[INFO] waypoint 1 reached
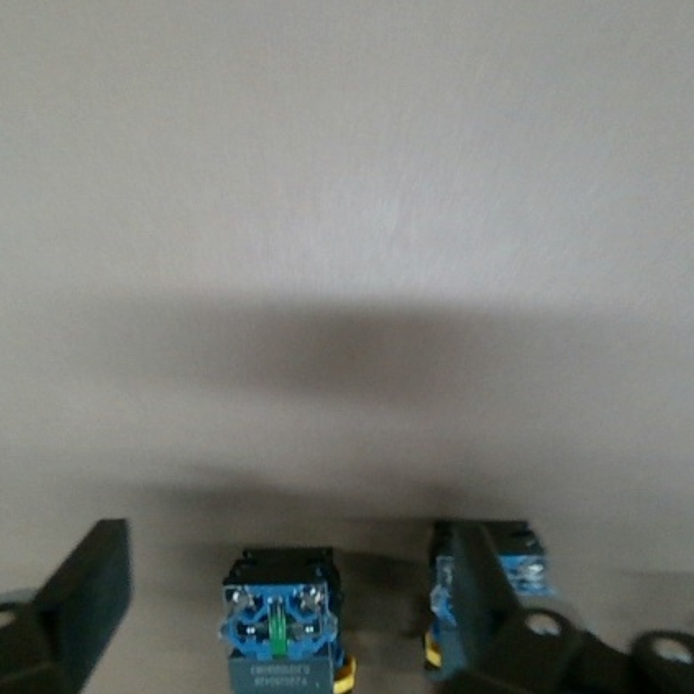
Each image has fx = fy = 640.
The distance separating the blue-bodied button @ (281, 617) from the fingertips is 1.8 inches.
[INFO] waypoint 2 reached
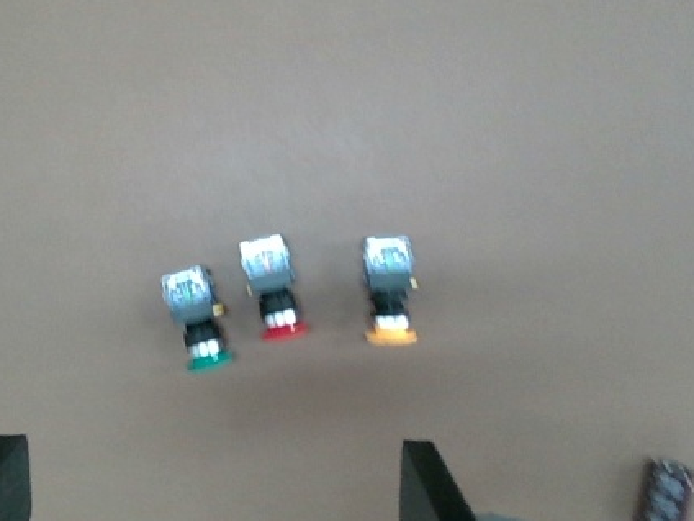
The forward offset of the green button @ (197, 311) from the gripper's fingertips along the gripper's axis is 12.8 inches.
